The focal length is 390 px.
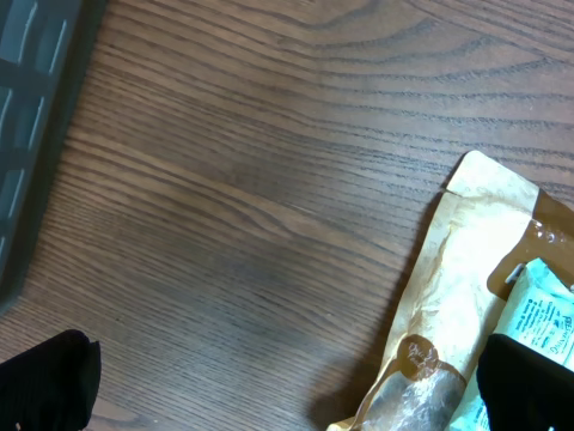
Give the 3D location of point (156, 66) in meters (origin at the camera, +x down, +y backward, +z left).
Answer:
(-0.085, -0.219, 0.075)

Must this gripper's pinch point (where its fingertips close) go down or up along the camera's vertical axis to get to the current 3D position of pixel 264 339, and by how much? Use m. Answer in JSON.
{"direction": "down", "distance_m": 0.041}

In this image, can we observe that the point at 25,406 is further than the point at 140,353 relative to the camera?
No

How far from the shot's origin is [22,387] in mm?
69

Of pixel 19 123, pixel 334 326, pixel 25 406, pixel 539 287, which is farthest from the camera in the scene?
pixel 334 326

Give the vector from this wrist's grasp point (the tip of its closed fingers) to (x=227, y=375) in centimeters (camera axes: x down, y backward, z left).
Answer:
(6.5, -14.5, 3.4)

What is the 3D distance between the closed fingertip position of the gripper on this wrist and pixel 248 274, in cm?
13.7

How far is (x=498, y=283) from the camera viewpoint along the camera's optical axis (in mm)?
203

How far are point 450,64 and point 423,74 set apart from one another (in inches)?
0.57

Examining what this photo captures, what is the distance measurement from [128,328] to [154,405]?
54 mm

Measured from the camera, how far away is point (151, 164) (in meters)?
0.226

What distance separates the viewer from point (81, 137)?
8.94 inches

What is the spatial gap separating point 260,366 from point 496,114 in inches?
7.79

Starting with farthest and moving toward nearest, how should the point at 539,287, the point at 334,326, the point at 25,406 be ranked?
1. the point at 334,326
2. the point at 539,287
3. the point at 25,406

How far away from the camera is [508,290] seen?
7.92 inches

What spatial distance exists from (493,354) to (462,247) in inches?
4.69

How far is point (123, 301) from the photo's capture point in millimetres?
239

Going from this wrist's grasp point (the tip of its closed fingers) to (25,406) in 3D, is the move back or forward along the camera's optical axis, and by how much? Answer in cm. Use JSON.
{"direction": "back", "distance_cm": 2.5}

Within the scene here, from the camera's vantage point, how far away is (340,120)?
216 millimetres

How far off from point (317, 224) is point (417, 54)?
106 mm

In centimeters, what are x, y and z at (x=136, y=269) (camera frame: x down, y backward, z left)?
(3.3, -23.6, 9.2)

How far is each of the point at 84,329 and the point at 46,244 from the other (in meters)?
0.059

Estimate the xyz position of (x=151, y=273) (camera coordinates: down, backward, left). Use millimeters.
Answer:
(35, -235, 83)

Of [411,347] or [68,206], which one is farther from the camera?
[68,206]

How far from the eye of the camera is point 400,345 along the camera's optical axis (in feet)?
0.678

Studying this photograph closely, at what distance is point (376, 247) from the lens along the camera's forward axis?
0.732 ft
